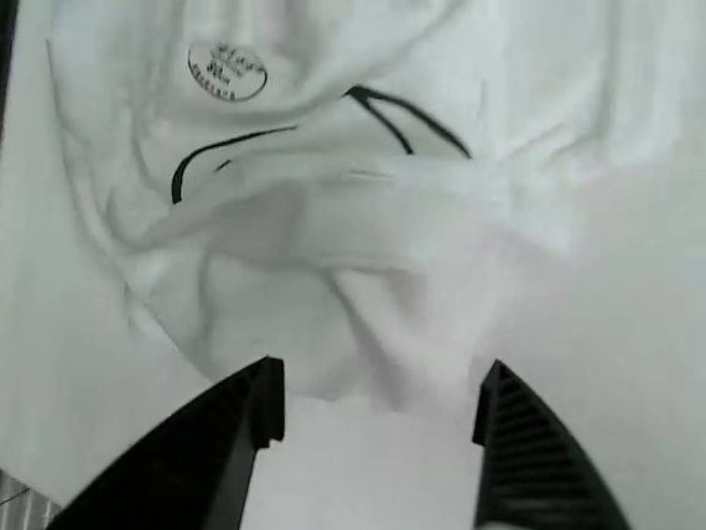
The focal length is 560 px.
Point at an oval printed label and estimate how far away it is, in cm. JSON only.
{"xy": [226, 69], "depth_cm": 18.7}
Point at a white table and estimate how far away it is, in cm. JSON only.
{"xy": [607, 372], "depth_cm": 16.9}
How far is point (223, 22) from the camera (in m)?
0.186
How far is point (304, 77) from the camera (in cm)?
18.1
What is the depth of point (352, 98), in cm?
17.9
